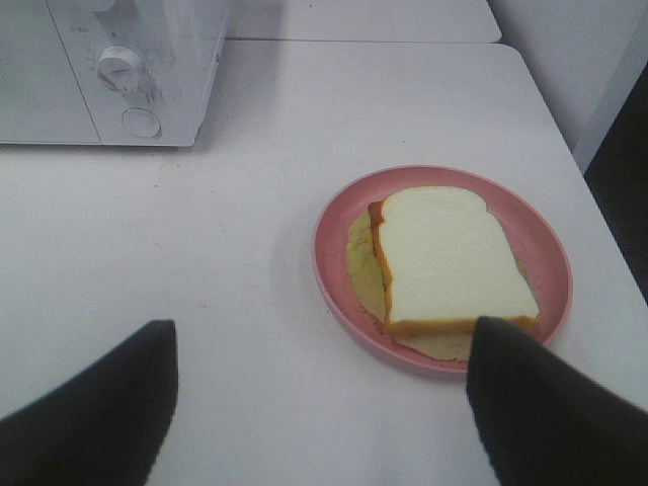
<question>If the gripper's shell got scuffed by the sandwich at (x=451, y=258), which side, right or left in the camera's view, would the scuff most likely be on?</question>
<answer>right</answer>
<question>Is the sandwich at (x=451, y=258) lost if only the left half of the frame is kept?</question>
<answer>yes</answer>
